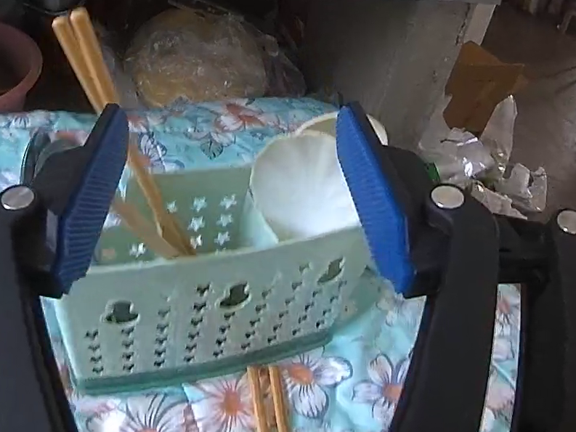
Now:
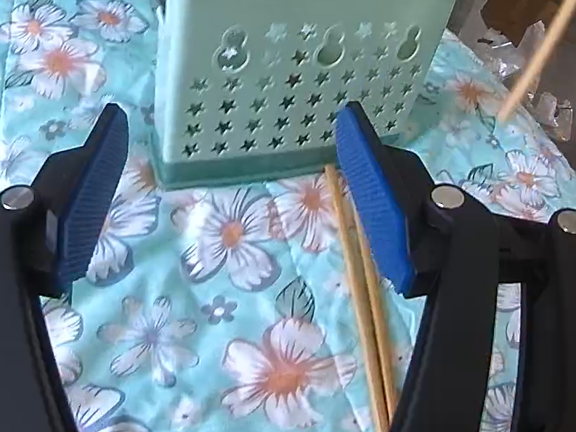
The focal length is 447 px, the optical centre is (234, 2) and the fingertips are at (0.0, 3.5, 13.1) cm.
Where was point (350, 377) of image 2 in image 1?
out of view
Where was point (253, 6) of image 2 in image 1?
[137, 282]
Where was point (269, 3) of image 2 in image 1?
[155, 277]
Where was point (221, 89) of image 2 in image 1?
[118, 335]
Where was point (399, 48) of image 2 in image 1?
[319, 277]
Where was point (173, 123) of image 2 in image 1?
[75, 356]
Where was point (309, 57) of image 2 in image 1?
[210, 305]
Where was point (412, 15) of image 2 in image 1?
[331, 252]
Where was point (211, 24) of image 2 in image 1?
[93, 299]
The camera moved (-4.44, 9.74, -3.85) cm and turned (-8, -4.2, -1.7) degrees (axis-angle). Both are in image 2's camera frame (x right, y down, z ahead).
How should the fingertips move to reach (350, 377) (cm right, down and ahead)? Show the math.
Match in image 1: out of view, so can't triangulate
Depth ≈ 16.7 cm
Right of the camera ≈ 6.1 cm
Down from the camera ≈ 19.8 cm
Offset = (right, down, depth) - fingertips = (6.1, 19.8, 16.7) - (0.0, 3.5, 13.1) = (6.1, 16.3, 3.6) cm
If I closed now, would that point be between the fingertips? no
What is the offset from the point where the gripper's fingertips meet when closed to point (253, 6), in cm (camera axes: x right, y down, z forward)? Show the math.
Match in image 1: (137, 282)
Lens distortion: too large to triangulate
Depth ≈ 22.4 cm
Right of the camera = (x - centre x) * depth / focal length = (253 - 234) * 22.4 / 447 = 1.0 cm
Down from the camera = (y - centre y) * depth / focal length = (6 - 2) * 22.4 / 447 = 0.2 cm
Offset = (right, down, depth) - fingertips = (1.0, 0.2, 22.4) - (0.0, 3.5, 13.1) = (1.0, -3.3, 9.3) cm
If I closed now, would that point be between the fingertips? no
